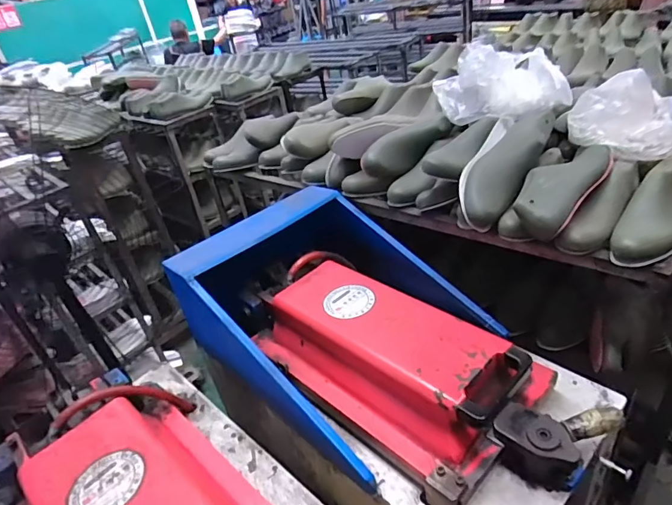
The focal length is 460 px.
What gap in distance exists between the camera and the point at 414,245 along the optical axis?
3.985 ft

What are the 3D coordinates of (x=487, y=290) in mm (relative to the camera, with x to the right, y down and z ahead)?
(359, 90, 1073)

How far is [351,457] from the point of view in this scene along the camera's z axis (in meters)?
0.688

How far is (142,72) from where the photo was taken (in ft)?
7.383

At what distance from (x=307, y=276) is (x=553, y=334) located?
1.796 feet

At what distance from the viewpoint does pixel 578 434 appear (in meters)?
0.645

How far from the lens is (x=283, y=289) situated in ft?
3.070

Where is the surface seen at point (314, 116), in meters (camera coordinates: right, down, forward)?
(-0.066, -0.412, 1.401)

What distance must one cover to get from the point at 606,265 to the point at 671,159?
24.3 centimetres

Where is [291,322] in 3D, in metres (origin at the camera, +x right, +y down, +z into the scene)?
(-0.085, 0.135, 0.890)

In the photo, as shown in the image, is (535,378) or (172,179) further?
(172,179)

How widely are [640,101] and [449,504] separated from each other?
2.648 ft

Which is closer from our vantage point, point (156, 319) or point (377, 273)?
point (377, 273)

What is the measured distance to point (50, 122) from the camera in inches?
73.49

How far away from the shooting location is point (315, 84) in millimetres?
2627

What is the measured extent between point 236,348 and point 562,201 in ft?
1.988

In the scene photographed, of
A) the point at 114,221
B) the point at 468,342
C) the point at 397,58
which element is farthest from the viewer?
the point at 397,58

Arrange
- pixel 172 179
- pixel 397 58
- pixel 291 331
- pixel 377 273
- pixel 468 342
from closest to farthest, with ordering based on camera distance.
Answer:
pixel 468 342 < pixel 291 331 < pixel 377 273 < pixel 172 179 < pixel 397 58

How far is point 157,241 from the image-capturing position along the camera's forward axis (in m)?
2.064

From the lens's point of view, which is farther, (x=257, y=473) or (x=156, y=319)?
(x=156, y=319)

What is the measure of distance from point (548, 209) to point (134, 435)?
73.0 centimetres

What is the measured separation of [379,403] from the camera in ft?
2.442

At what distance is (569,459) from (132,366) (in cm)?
173.1
